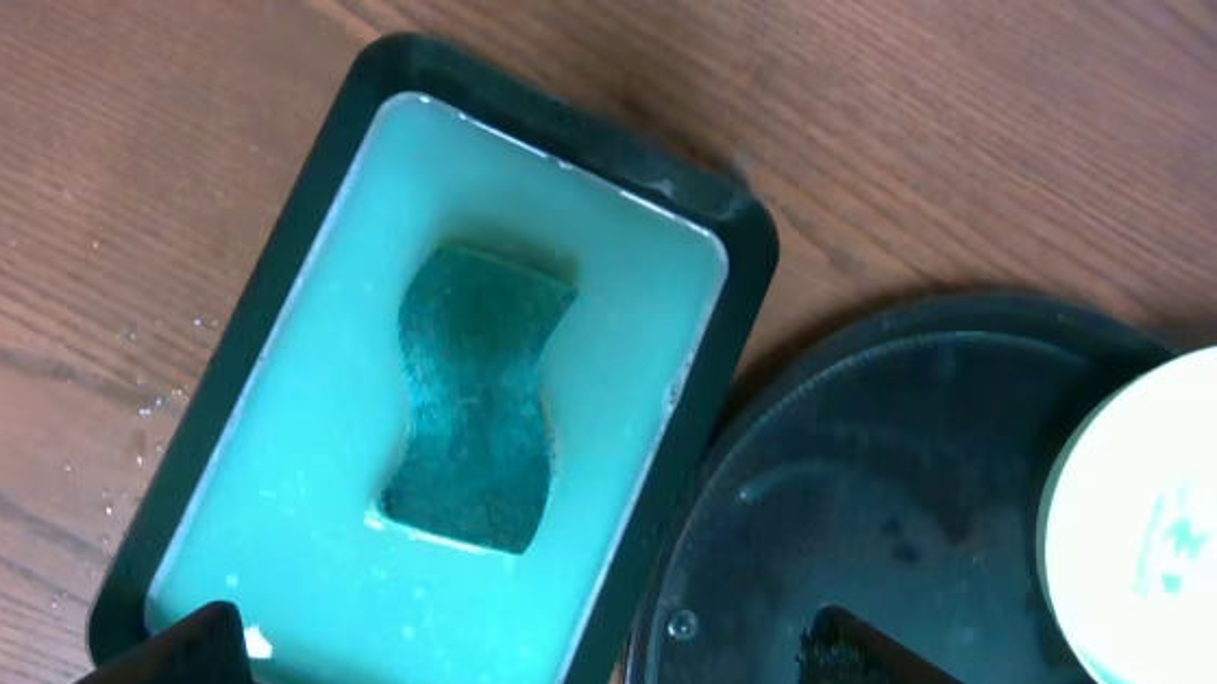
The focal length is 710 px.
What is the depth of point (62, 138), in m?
0.292
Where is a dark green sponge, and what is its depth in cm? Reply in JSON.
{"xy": [484, 306], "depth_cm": 28.4}
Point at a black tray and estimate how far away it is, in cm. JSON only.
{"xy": [865, 504], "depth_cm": 32.9}
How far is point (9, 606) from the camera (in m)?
0.281
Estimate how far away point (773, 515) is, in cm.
32.2
